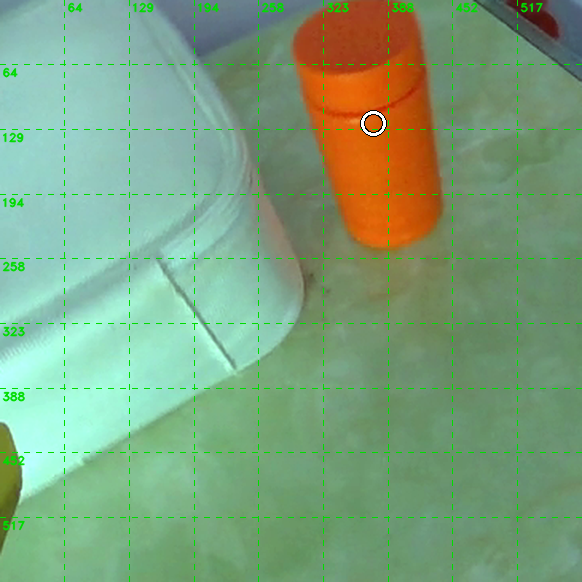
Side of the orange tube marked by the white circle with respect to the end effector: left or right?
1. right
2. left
1.
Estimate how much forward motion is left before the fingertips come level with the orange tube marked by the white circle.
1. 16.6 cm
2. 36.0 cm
1.
